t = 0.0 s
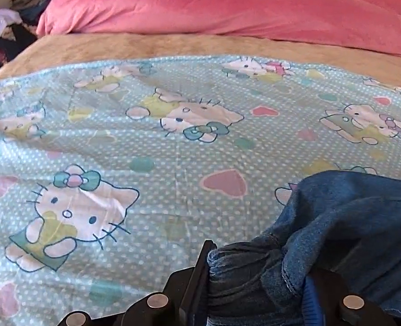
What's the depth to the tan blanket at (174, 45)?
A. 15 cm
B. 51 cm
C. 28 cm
B. 51 cm
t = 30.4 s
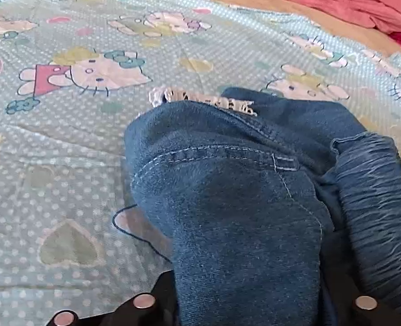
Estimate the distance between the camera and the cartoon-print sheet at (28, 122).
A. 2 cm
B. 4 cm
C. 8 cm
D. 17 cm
D. 17 cm
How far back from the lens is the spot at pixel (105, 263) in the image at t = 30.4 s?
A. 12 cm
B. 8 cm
A. 12 cm
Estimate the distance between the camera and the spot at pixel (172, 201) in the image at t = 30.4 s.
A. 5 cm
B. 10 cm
B. 10 cm
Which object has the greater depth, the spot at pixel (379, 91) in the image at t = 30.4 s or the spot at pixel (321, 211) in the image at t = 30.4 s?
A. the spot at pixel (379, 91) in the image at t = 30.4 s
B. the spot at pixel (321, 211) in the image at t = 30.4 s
A. the spot at pixel (379, 91) in the image at t = 30.4 s
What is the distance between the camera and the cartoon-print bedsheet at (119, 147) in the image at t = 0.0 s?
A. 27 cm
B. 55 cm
A. 27 cm
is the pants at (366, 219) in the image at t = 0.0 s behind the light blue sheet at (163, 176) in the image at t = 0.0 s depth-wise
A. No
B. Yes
A. No
